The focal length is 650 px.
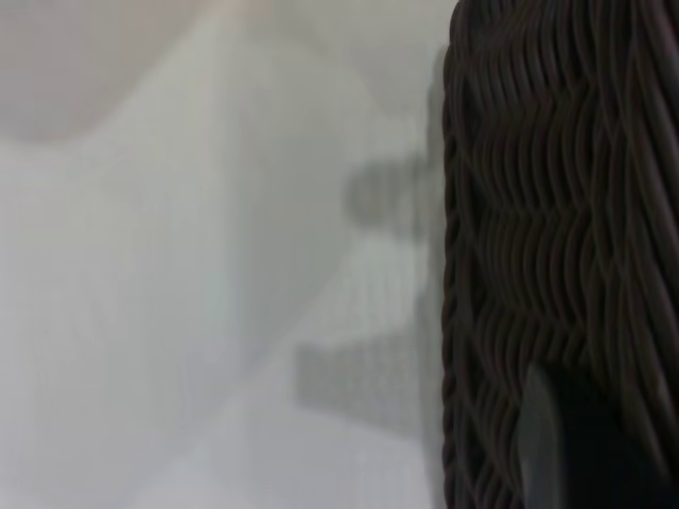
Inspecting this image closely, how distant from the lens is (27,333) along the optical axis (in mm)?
285

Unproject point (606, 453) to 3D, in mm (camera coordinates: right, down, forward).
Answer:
(37, 27, 94)

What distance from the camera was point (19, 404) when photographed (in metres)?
0.287

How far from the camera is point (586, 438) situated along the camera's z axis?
3.84 inches

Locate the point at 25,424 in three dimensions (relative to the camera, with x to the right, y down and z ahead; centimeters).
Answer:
(-14.0, 7.1, 28.8)

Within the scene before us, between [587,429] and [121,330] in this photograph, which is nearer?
[587,429]

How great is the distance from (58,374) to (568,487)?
0.252m

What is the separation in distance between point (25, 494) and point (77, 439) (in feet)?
0.120

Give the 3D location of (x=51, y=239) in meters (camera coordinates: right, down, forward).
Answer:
(-0.126, -0.010, 0.280)

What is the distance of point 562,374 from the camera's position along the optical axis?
12.0cm

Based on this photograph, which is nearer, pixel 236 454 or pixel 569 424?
pixel 569 424

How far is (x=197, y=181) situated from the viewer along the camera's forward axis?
0.274 meters

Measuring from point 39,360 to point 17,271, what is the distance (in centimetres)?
3.9

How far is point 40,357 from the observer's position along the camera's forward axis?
0.934 ft

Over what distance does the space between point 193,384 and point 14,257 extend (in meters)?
0.095

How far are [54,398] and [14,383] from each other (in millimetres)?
19

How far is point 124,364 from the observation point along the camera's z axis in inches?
11.06

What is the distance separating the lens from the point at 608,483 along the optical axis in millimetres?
86

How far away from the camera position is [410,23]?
0.256 metres

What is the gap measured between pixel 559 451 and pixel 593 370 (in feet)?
0.105
